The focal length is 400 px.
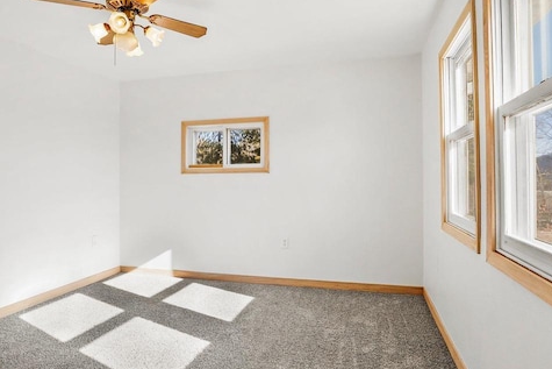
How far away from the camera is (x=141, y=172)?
4.48 metres

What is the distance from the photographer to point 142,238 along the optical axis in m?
4.49

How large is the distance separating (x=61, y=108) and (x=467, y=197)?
3.54 meters

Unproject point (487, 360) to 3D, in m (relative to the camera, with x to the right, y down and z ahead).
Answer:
(0.91, 0.76, 1.83)

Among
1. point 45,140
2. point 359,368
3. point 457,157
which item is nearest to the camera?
point 359,368

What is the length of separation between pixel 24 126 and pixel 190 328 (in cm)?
223

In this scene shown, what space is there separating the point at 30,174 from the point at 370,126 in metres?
3.17

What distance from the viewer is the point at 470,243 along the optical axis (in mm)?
2111

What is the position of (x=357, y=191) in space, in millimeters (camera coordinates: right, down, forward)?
(786, 66, 3989)

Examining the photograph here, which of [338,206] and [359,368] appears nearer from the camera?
[359,368]

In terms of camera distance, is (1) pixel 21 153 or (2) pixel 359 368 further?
(1) pixel 21 153

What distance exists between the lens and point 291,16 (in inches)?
113

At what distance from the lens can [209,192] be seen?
4325 millimetres

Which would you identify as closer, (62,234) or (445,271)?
(445,271)

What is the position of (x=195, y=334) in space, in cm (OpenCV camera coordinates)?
(-57, 105, 277)

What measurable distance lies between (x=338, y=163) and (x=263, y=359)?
215 centimetres

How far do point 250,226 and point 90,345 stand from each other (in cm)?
203

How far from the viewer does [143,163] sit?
14.7 feet

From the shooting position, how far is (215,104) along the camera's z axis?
4.30 meters

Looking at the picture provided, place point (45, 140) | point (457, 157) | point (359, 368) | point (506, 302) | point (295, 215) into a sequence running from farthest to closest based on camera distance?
point (295, 215) → point (45, 140) → point (457, 157) → point (359, 368) → point (506, 302)

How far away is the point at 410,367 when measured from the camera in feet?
7.76

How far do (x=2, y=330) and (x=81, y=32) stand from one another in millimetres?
2323

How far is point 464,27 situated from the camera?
2262 mm
